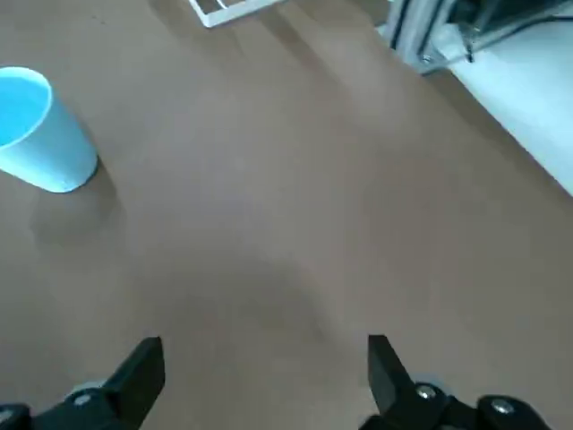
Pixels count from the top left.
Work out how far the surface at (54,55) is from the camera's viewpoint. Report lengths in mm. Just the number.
374

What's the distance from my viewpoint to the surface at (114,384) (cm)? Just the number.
10.6

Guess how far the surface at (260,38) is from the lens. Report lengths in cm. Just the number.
37.7

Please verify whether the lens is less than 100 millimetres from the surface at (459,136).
no

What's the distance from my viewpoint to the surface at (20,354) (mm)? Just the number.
262

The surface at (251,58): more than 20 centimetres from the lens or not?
yes

